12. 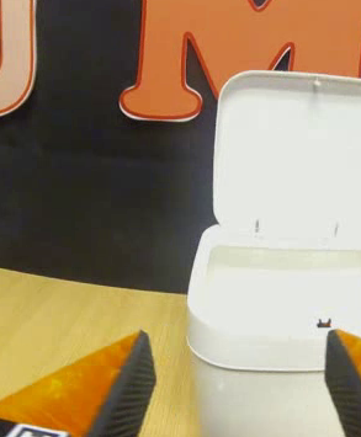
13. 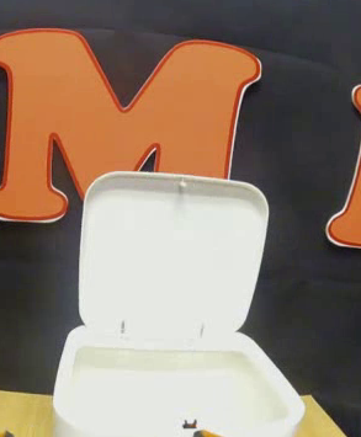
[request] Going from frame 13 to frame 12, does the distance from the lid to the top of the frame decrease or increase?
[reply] decrease
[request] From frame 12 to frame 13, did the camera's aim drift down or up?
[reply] up
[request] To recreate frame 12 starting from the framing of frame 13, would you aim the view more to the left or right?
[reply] left
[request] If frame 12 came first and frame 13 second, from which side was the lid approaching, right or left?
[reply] right
